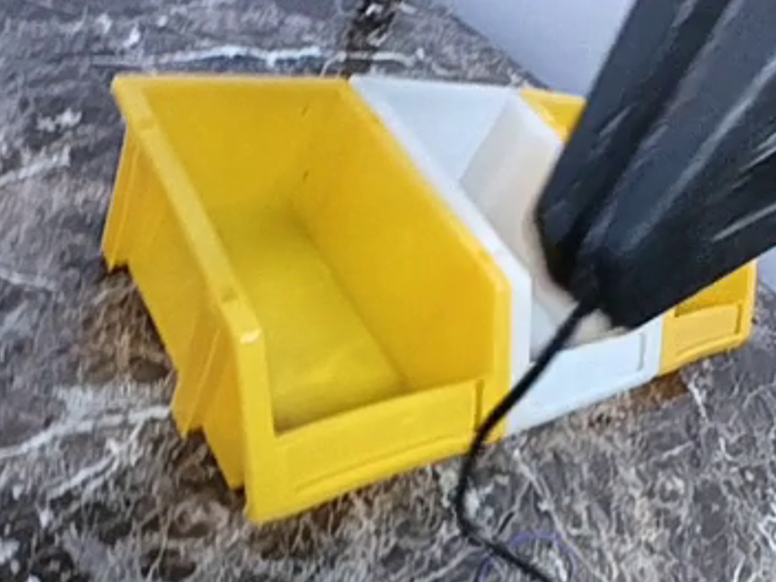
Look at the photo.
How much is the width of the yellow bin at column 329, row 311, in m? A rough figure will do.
The yellow bin at column 329, row 311 is roughly 0.13 m across.

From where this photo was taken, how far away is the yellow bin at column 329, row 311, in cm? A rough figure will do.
From where the picture was taken, the yellow bin at column 329, row 311 is about 35 cm away.

